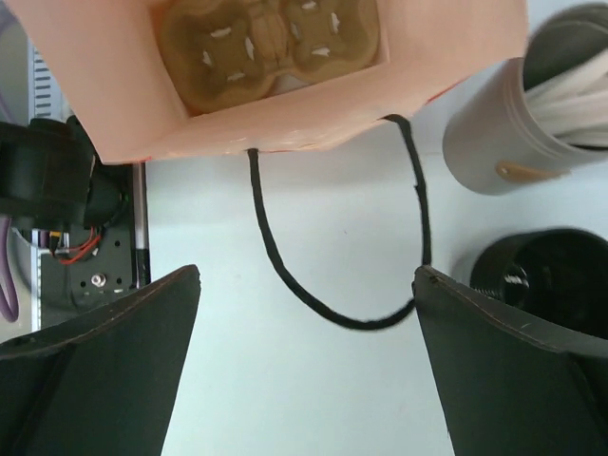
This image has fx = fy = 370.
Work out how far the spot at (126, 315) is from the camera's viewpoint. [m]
Its depth is about 0.093 metres.
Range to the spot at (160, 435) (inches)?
I'd say 4.4 inches.
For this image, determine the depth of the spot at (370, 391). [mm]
Its depth is about 381 millimetres.
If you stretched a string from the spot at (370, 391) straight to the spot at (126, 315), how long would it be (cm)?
Roughly 34.1 centimetres.
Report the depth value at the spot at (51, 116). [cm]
42.5 centimetres from the camera.
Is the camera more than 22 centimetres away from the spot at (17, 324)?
Yep
